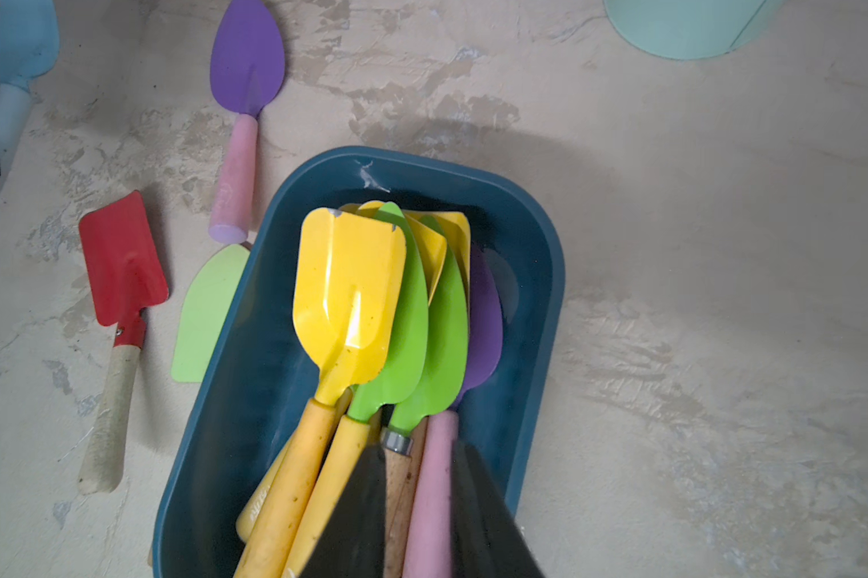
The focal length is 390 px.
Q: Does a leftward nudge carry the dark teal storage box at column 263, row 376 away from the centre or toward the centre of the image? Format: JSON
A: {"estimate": "away from the centre"}
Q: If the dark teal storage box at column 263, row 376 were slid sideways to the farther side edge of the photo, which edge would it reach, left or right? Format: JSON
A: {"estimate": "right"}
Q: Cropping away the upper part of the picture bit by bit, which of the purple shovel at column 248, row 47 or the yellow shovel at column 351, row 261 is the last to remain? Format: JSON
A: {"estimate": "the yellow shovel"}
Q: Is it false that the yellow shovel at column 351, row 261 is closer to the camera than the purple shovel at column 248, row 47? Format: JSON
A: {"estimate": "no"}
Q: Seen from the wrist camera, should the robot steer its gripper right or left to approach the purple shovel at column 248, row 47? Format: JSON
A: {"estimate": "left"}
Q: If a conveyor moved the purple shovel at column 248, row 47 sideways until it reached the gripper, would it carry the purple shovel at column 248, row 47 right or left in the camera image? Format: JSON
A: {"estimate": "right"}
